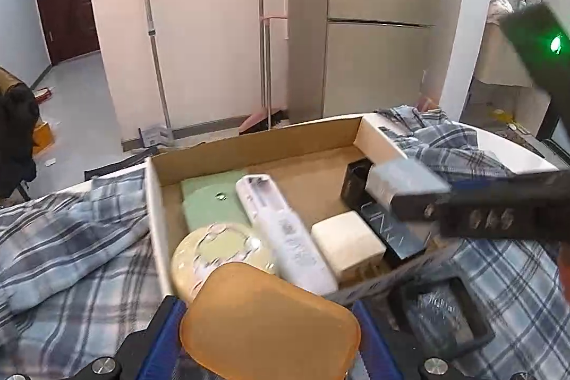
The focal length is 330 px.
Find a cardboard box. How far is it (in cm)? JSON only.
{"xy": [306, 158], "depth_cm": 35.6}
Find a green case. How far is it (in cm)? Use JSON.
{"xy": [209, 196], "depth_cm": 30.3}
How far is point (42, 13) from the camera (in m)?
2.661
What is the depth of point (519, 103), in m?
1.979
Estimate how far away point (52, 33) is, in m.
2.891
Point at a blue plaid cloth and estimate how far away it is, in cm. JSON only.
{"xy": [47, 283], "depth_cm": 22.9}
